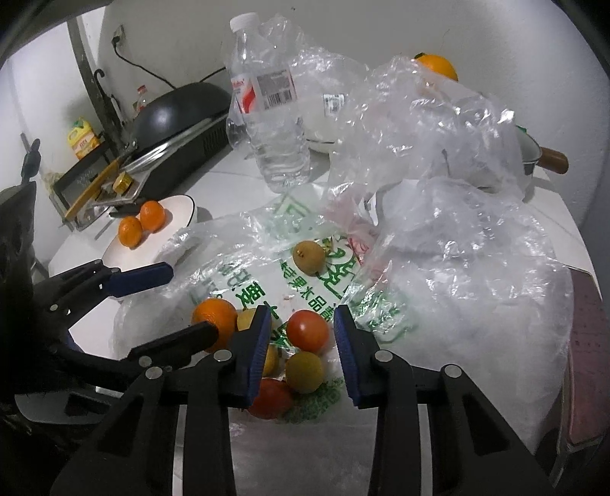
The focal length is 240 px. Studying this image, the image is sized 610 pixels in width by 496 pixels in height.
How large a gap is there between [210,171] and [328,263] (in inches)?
13.47

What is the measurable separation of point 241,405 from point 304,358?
0.07 metres

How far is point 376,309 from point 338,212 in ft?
0.24

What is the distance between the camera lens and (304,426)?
0.11 m

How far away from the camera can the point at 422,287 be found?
0.14 metres

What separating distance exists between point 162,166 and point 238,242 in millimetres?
243

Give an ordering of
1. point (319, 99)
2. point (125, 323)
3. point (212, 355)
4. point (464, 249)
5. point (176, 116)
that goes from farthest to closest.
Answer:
point (176, 116)
point (319, 99)
point (125, 323)
point (464, 249)
point (212, 355)

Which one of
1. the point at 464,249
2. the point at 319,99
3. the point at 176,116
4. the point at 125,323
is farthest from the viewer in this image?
the point at 176,116

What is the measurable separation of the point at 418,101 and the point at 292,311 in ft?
0.56

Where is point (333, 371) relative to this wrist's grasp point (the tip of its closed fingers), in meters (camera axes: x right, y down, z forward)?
(0.018, 0.039, 0.002)

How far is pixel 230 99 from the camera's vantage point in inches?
18.52

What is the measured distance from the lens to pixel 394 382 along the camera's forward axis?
0.06m

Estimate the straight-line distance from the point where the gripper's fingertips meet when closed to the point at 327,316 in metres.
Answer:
0.04

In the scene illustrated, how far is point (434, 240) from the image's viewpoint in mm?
134

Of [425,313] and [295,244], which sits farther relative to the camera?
[295,244]

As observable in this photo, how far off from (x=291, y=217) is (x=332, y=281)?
0.243 ft

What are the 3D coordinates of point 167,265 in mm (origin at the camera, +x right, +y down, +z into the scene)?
(-106, 13, 162)

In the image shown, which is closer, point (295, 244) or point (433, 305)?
point (433, 305)

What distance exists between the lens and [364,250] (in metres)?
0.17

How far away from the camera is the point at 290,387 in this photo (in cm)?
11.9

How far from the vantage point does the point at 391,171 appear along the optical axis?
151 millimetres

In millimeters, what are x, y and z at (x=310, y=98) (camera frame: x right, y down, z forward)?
(13, -209, 277)

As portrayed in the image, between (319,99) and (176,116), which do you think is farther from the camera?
(176,116)

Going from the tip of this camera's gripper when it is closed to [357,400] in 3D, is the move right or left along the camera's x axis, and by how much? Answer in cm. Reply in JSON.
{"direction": "right", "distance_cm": 1.8}

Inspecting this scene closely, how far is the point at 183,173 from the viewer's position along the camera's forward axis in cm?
40.4

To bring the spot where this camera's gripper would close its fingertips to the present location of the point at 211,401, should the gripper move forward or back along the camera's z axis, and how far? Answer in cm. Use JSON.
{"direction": "back", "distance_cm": 7.6}

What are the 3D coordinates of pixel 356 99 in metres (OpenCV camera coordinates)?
(0.044, -0.120, 0.156)
